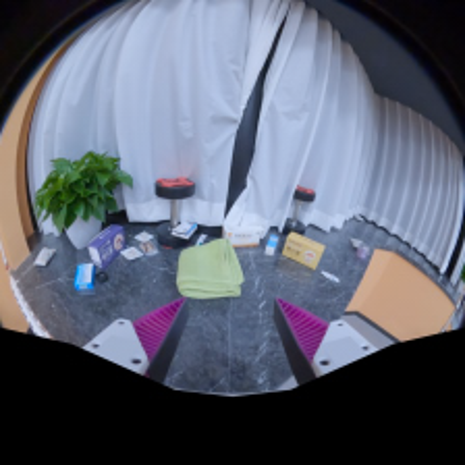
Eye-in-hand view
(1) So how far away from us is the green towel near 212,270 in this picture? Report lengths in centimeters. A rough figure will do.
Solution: 56 centimeters
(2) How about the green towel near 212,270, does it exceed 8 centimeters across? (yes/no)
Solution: Yes
